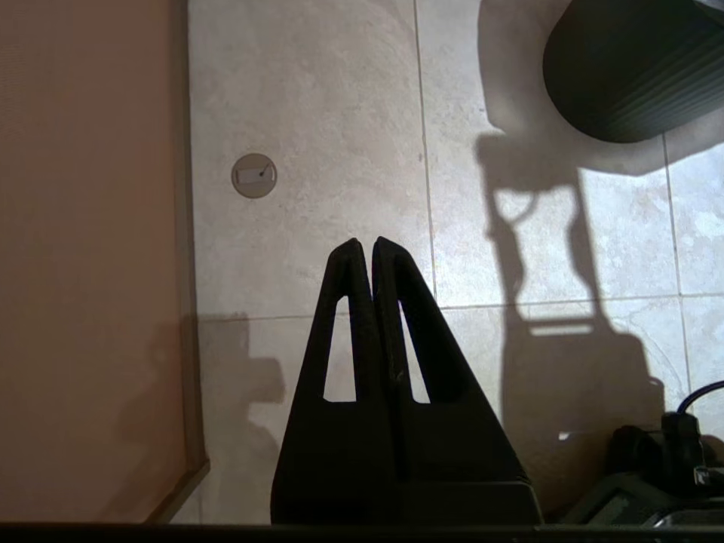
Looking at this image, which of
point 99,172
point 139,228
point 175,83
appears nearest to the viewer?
point 99,172

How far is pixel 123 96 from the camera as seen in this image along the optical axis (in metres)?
0.46

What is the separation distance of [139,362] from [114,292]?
8.2cm

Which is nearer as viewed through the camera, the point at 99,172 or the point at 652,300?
the point at 99,172

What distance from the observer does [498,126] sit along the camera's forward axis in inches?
25.39

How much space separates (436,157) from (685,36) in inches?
10.96

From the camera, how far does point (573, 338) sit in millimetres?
628

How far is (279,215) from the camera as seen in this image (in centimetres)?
62.3

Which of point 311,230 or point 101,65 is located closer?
point 101,65

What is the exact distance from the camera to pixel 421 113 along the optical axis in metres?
0.64

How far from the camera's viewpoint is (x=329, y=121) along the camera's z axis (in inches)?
25.00

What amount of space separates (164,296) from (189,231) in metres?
0.11

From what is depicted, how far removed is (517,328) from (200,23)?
57.0 centimetres

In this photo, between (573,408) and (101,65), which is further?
(573,408)

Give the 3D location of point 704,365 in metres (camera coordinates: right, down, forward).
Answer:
(0.418, 0.116, 0.633)

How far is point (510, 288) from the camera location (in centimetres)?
62.9

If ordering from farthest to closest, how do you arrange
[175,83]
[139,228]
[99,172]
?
[175,83] > [139,228] > [99,172]

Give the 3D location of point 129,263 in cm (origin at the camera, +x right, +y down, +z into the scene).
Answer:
(-22.8, -0.8, 46.0)

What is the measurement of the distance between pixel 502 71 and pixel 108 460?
631 millimetres

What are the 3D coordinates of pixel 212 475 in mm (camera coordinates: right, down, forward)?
(-189, 256, 596)

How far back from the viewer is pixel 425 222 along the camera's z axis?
0.63 m

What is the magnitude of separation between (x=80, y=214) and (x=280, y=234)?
0.27 m

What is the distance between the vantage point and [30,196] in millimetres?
313
